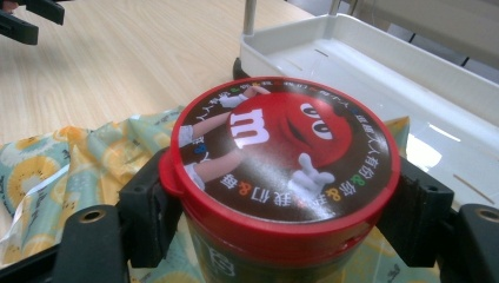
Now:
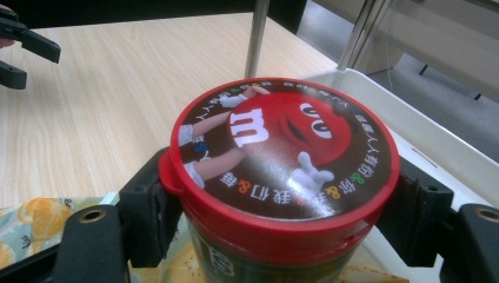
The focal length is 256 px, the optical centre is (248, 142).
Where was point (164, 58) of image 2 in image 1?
[160, 24]
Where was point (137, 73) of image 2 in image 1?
[136, 38]
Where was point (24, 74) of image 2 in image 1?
[36, 29]
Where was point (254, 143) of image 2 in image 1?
moved
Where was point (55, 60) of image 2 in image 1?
[60, 22]
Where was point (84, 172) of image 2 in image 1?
[101, 118]
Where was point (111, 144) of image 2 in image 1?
[122, 95]
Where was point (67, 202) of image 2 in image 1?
[93, 132]
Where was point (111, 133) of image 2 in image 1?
[120, 87]
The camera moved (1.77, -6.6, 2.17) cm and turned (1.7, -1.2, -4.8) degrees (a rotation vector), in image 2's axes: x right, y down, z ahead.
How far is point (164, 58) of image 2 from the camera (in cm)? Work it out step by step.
In image 1: (160, 24)
Lens distortion: small
Without the rotation = (160, 24) rotated by (-1.7, 1.2, 4.8) degrees = (177, 27)
Parallax in y = 27 - 58 = -31 px
Pixels from centre = 27 - 142 = -115 px
Depth = (focal length * move down - pixels from centre * move ahead) / parallax = (256 * (-6.6) - (-115) * 2.17) / (-31) = (-1689.6 - (-249.55)) / (-31) = -1440.05 / (-31) = 46.5 cm
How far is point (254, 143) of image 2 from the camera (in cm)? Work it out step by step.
In image 1: it moved, so can't triangulate
Depth ~ 7.5 cm
